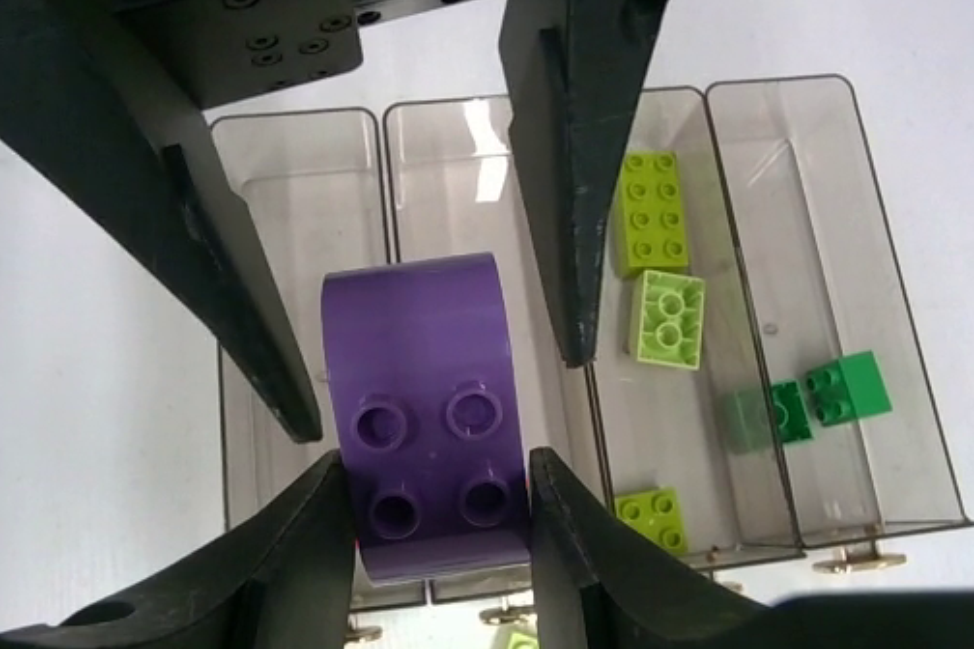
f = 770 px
<question>Could you estimate how far the purple lego @ column 414, row 333 is from the camera, in mm?</question>
<answer>128 mm</answer>
<question>how wide the purple lego @ column 414, row 333 is, in mm?</question>
<answer>30 mm</answer>
<question>How long is the purple lego @ column 414, row 333 in actual size, in mm?</question>
<answer>56 mm</answer>
<question>So how far away from us is the green brick @ column 650, row 228 in this picture, in mm?</question>
<answer>389 mm</answer>
